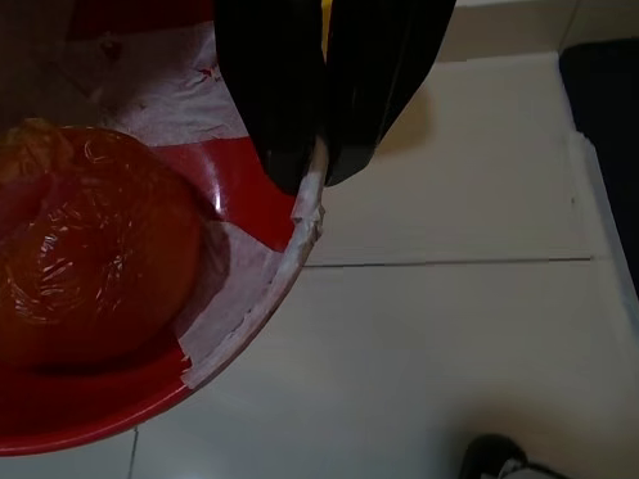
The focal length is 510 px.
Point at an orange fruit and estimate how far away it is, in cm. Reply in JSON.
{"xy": [68, 261], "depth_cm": 12.0}
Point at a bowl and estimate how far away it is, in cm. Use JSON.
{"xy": [18, 362], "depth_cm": 12.6}
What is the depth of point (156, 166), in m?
0.138
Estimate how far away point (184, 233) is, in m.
0.135
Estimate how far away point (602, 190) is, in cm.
59.1
